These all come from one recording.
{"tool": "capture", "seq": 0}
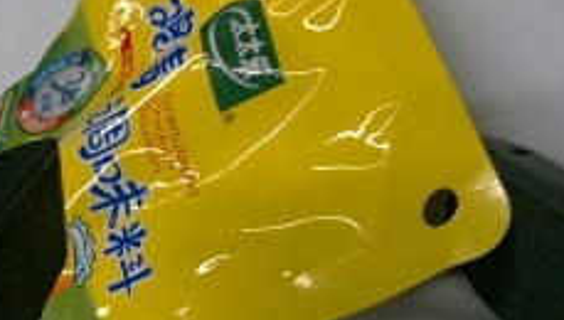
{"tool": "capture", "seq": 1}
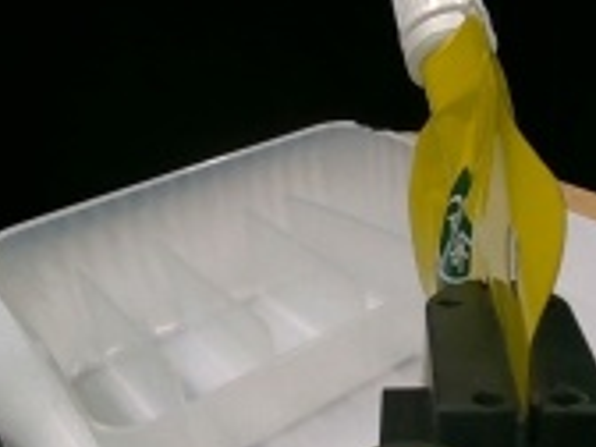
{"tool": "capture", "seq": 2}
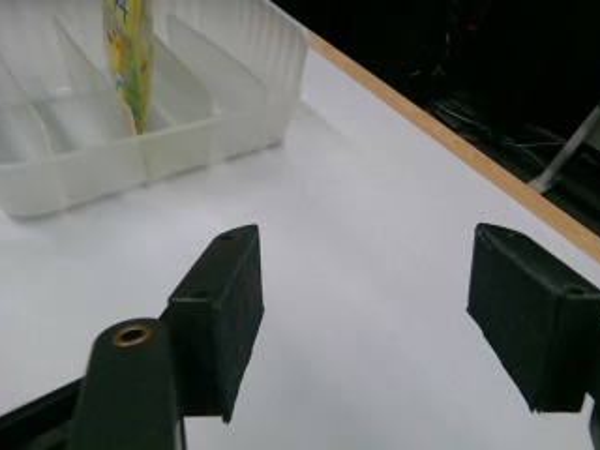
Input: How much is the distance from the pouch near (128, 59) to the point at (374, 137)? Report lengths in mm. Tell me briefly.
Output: Looks like 235 mm.
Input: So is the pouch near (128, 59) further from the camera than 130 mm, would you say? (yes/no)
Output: yes
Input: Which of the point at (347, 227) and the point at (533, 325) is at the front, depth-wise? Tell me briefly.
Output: The point at (533, 325), by the look of it.
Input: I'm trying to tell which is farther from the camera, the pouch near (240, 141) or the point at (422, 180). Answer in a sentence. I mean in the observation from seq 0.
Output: The pouch near (240, 141) is more distant.
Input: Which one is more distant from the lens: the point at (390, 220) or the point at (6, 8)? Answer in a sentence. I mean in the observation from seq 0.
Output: The point at (6, 8) is further away.
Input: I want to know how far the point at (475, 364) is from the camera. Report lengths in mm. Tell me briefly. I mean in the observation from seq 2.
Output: About 254 mm.
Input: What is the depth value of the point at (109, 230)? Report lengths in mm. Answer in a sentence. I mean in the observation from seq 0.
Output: I'd estimate 156 mm.
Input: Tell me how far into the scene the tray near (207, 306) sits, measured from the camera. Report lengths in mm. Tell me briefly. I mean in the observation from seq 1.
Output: Somewhere near 425 mm.
